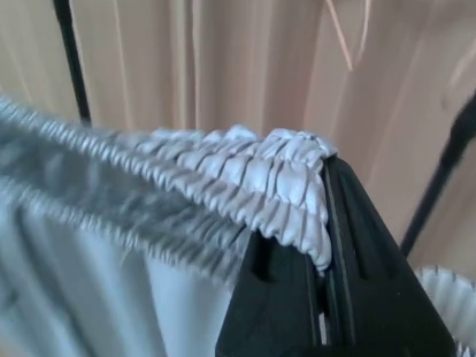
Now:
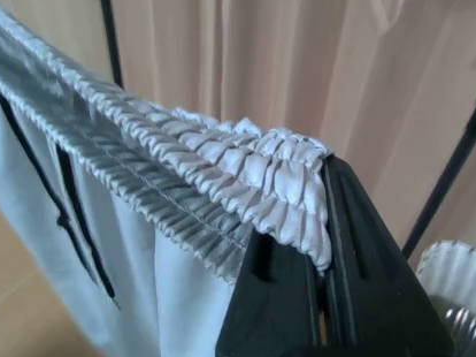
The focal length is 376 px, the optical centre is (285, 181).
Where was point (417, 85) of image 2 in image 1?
[392, 110]
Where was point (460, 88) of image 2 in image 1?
[435, 111]
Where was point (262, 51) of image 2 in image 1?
[234, 77]
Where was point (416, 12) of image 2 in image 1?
[387, 37]
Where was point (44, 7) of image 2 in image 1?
[9, 35]
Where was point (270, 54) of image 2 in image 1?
[243, 81]
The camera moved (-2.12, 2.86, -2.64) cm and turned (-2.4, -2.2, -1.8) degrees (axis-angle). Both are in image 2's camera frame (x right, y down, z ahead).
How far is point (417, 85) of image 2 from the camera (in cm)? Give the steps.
In image 1: (392, 110)
Lens distortion: small
Corrected for the turn = (392, 110) rotated by (2.4, 2.2, 1.8) degrees = (411, 96)
Disparity in y = 96 - 85 = 11 px
Pixels from centre = 96 - 181 = -85 px
Depth = (focal length × move down - pixels from centre × move ahead) / disparity = (376 × 2.86 - (-85) × (-2.64)) / 11 = (1075.36 - 224.4) / 11 = 850.96 / 11 = 77.4 cm
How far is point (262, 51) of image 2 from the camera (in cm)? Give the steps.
In image 1: (234, 77)
Lens distortion: small
Corrected for the turn = (234, 77) rotated by (2.4, 2.2, 1.8) degrees = (252, 59)
Disparity in x = 252 - 262 = -10 px
Pixels from centre = 252 - 285 = -33 px
Depth = (focal length × move right - pixels from centre × move ahead) / disparity = (376 × (-2.12) - (-33) × (-2.64)) / (-10) = (-797.12 - 87.12) / (-10) = -884.24 / (-10) = 88.4 cm
